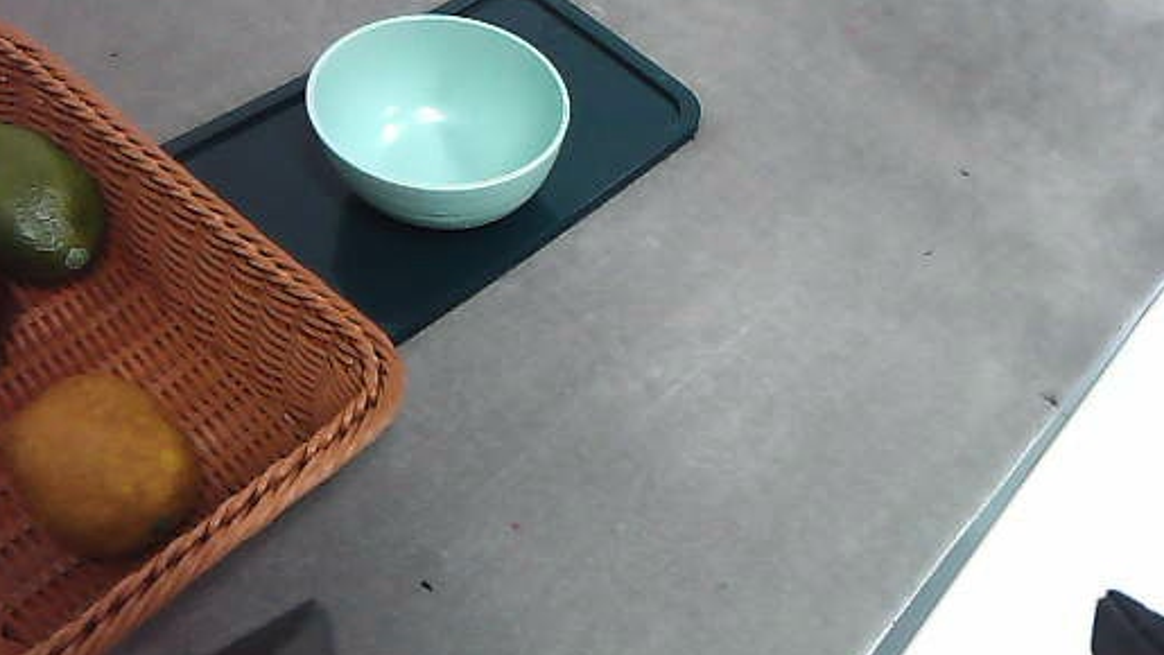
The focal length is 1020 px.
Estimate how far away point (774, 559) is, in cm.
45.0
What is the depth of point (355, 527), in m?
0.423
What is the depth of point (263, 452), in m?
0.425
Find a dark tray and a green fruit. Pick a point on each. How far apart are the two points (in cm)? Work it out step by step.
Dark tray: at (407, 274), depth ≈ 49.7 cm
Green fruit: at (39, 206), depth ≈ 41.5 cm
Gap in the image plane ≈ 12.5 cm
Depth gap = 49.7 - 41.5 = 8.2 cm
Total distance = sqrt(gap in the image plane^2 + depth gap^2) = sqrt(12.5^2 + 8.2^2) = 14.9 cm
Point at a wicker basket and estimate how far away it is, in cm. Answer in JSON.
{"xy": [281, 382], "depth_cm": 43.2}
